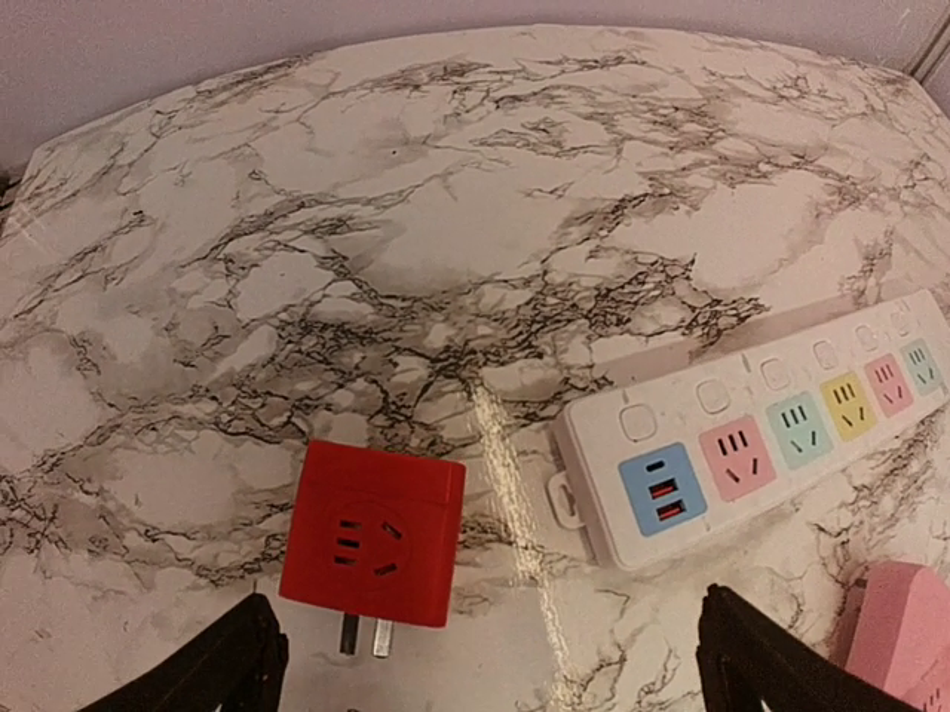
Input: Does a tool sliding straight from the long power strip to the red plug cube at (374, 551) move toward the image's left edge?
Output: yes
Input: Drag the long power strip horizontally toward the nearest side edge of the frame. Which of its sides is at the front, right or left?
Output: right
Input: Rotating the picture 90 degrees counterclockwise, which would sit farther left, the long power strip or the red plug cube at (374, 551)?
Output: the long power strip
